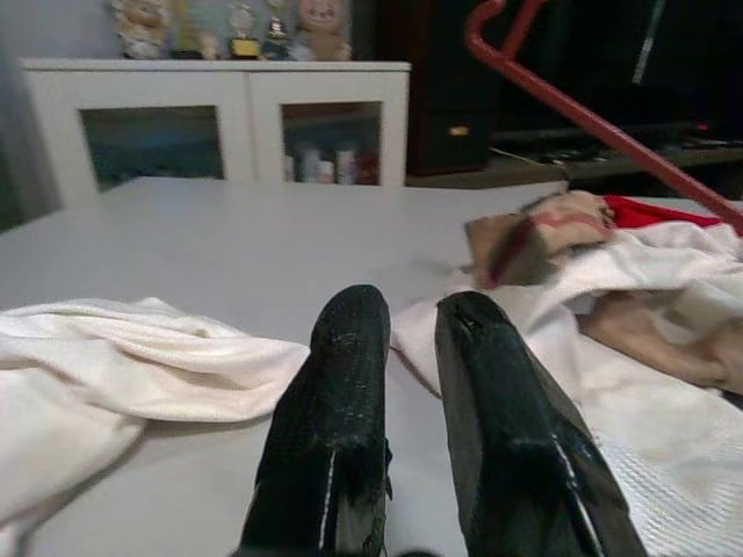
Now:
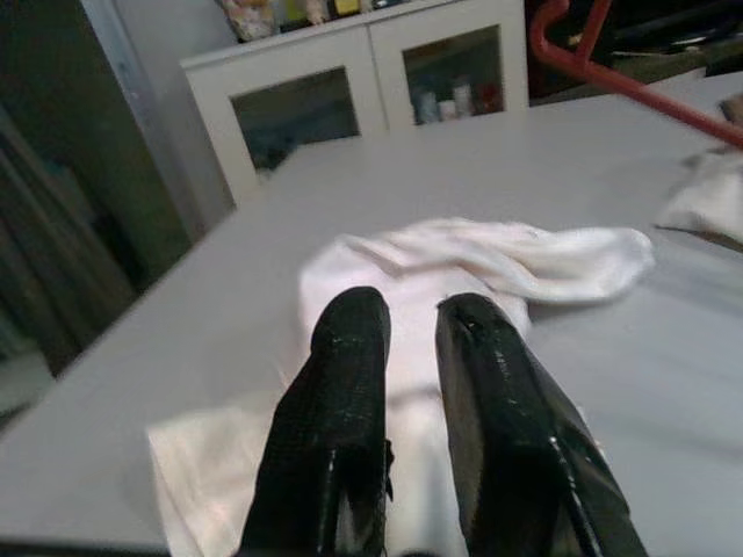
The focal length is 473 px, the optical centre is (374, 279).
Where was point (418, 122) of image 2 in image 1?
[295, 176]
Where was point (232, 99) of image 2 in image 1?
[82, 112]
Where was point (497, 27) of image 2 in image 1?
[380, 104]
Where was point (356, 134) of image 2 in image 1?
[221, 177]
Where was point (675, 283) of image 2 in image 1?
hidden
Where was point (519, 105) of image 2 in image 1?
[395, 181]
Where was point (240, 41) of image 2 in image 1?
[124, 56]
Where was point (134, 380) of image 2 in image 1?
out of view
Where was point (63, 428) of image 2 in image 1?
out of view
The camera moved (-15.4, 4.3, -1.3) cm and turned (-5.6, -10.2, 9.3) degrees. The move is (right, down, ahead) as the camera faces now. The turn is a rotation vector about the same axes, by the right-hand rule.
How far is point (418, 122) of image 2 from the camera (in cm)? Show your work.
Same point in image 1: (295, 176)
Lens distortion: small
With the camera's turn undone = (295, 176) rotated by (5.6, 10.2, -9.3) degrees = (359, 136)
Parallax in x = 359 - 418 = -59 px
Pixels from centre = 359 - 374 = -15 px
Depth = (focal length × move right - pixels from centre × move ahead) / parallax = (473 × (-15.4) - (-15) × (-1.3)) / (-59) = (-7284.2 - 19.5) / (-59) = -7303.7 / (-59) = 123.8 cm
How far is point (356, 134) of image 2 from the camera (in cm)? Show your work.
Same point in image 1: (221, 177)
Lens distortion: small
With the camera's turn undone = (221, 177) rotated by (5.6, 10.2, -9.3) degrees = (289, 152)
Parallax in x = 289 - 356 = -67 px
Pixels from centre = 289 - 374 = -85 px
Depth = (focal length × move right - pixels from centre × move ahead) / parallax = (473 × (-15.4) - (-85) × (-1.3)) / (-67) = (-7284.2 - 110.5) / (-67) = -7394.7 / (-67) = 110.4 cm
